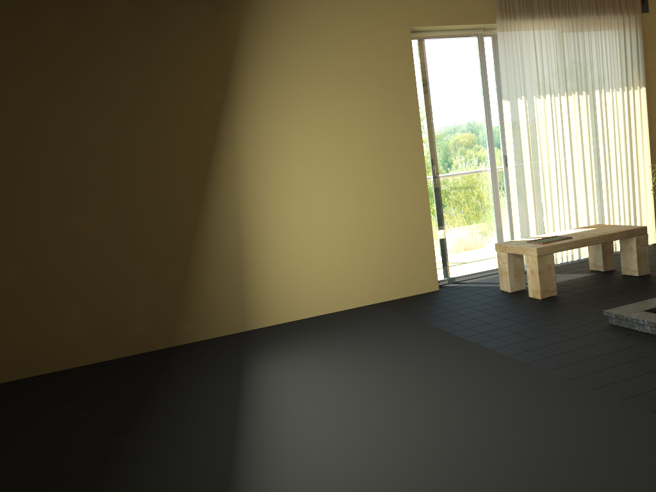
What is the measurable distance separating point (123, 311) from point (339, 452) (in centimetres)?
247

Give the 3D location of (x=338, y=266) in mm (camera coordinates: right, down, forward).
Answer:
(89, 242, 4778)

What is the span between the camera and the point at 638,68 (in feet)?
18.7

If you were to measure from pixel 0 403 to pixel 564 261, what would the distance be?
15.8 ft

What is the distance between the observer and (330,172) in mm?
4707

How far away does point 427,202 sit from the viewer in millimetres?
5031

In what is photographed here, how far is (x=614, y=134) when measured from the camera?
18.6 feet

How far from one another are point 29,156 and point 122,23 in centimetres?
116

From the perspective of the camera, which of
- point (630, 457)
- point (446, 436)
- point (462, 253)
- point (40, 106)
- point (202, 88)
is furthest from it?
point (462, 253)

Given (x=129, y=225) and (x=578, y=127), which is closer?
(x=129, y=225)

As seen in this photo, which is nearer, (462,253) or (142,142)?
(142,142)

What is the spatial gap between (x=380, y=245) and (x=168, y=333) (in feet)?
6.18

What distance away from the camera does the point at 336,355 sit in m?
3.62

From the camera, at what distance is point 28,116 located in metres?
3.94

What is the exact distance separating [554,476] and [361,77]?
3.56 meters

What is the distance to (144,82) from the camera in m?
4.18

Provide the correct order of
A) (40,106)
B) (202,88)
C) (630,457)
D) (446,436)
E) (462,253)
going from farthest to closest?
(462,253) → (202,88) → (40,106) → (446,436) → (630,457)

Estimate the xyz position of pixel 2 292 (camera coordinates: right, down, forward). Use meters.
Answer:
(-2.26, 0.38, 3.94)

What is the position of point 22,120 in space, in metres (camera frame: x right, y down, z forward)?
(-2.12, -0.81, 3.93)

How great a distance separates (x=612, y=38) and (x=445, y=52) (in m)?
1.78

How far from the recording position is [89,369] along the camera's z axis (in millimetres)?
4024

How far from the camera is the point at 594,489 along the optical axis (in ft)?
6.14
